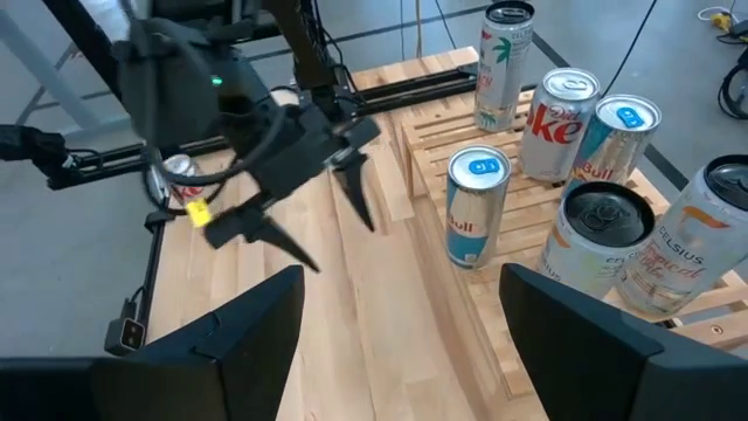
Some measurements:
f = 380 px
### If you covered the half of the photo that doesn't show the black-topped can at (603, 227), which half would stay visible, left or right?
Right

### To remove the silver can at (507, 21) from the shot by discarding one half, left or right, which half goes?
Right

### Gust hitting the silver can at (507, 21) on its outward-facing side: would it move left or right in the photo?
Left

